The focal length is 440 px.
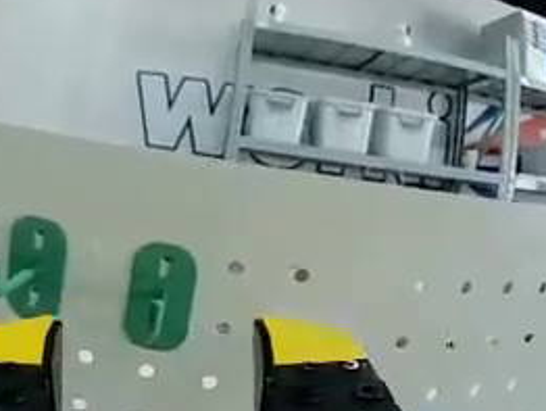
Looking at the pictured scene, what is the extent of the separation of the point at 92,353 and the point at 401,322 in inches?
5.05

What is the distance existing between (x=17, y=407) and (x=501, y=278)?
0.637ft

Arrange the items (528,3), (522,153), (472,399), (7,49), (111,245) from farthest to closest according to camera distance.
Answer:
(528,3)
(522,153)
(7,49)
(472,399)
(111,245)

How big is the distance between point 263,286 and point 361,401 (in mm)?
94

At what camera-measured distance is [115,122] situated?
239.8cm

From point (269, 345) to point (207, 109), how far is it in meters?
2.50

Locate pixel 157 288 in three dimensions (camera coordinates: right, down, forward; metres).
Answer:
(-0.043, 0.033, 0.165)

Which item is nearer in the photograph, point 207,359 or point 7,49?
point 207,359

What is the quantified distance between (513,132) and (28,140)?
2.44 meters

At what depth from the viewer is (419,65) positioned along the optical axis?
2.30 metres

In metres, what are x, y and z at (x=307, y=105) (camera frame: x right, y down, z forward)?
(0.175, -0.477, 2.110)

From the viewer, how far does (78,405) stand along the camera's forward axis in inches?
6.59

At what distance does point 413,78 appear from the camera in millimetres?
2572

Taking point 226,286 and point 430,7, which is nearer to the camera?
point 226,286

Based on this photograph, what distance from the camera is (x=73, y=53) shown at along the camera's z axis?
7.298 feet

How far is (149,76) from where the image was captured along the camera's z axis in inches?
94.83

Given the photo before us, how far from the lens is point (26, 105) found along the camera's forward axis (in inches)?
86.02

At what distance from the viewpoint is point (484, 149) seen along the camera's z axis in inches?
98.10

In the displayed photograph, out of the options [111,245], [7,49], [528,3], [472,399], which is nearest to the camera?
[111,245]

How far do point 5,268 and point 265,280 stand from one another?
10.6cm

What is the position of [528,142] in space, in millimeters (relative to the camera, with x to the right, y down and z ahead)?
(1877, -331, 2792)

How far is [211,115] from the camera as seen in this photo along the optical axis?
8.235 ft

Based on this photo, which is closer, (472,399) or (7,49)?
(472,399)
